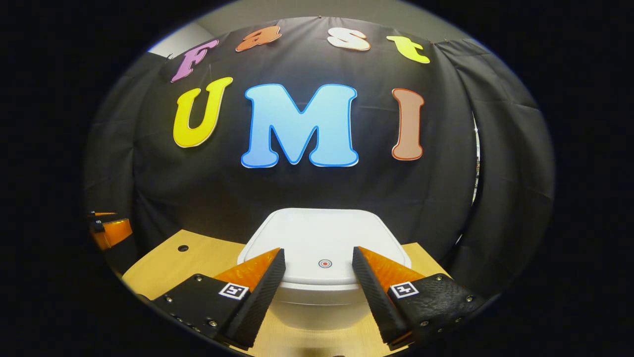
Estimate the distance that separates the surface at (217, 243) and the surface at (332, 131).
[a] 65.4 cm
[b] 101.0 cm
a
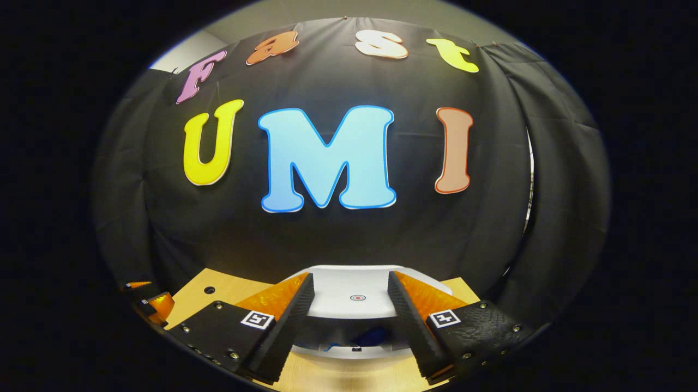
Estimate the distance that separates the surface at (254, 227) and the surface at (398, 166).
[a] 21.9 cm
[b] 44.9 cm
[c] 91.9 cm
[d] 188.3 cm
b
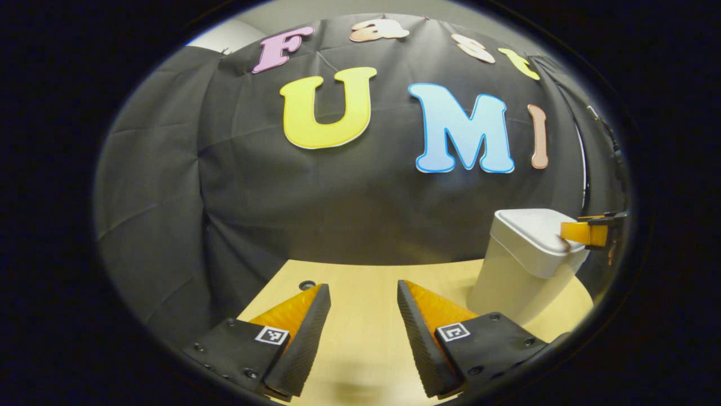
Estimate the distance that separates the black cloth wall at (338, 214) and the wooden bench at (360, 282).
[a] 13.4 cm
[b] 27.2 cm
b
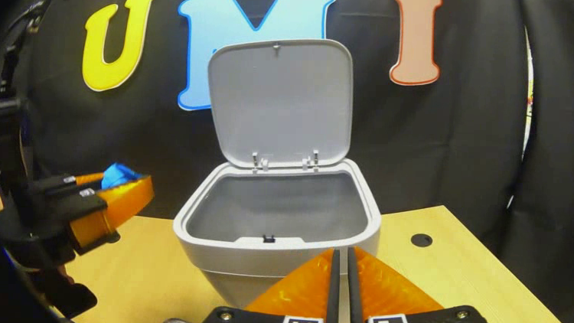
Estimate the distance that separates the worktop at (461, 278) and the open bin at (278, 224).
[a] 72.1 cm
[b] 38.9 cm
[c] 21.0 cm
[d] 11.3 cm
b
